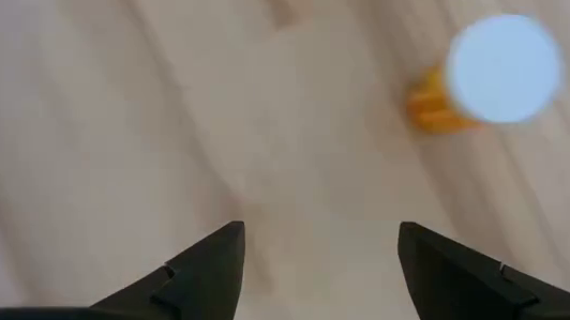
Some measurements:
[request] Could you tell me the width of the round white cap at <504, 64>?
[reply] Roughly 4.4 cm.
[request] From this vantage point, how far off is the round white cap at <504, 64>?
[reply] 13.5 cm.
